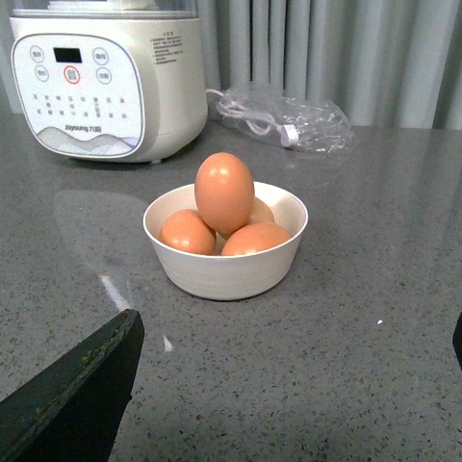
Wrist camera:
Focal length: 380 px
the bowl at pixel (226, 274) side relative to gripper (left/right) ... left
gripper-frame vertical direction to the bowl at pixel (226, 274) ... down
